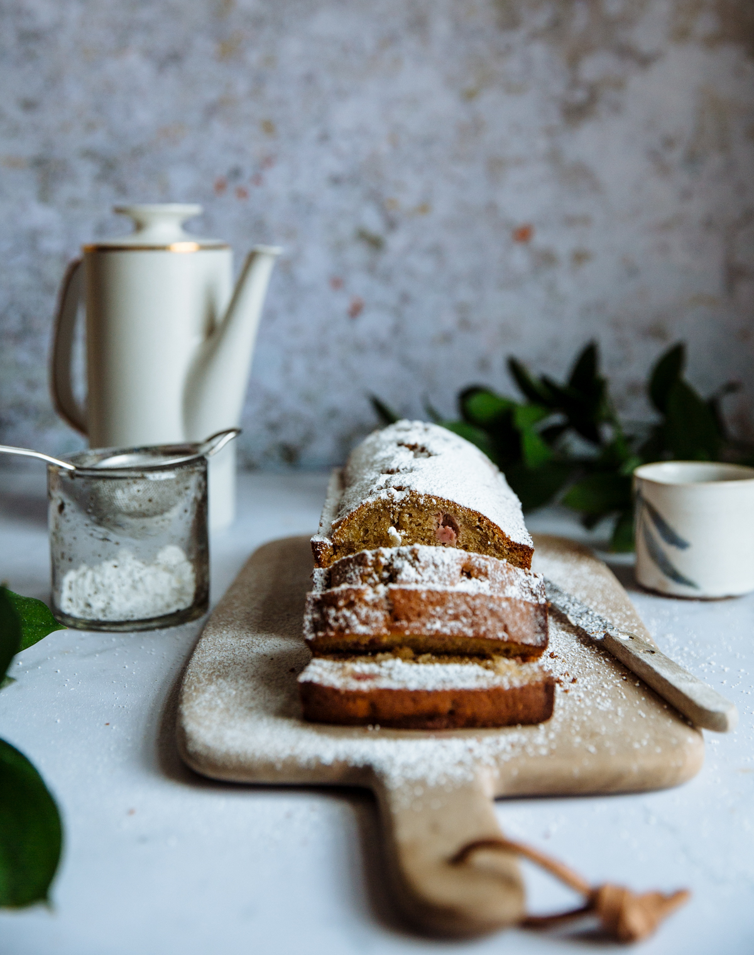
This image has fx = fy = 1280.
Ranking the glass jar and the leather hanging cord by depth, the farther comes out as the glass jar.
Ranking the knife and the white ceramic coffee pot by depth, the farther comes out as the white ceramic coffee pot.
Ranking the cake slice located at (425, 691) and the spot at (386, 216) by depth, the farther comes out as the spot at (386, 216).
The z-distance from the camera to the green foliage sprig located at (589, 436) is 94.1 cm.
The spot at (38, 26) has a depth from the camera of 102.2 cm.
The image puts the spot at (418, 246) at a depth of 105.8 cm.
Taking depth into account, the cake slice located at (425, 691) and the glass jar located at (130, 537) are 20.6 cm apart.
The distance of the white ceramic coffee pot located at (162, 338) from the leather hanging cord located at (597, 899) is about 50.5 cm.
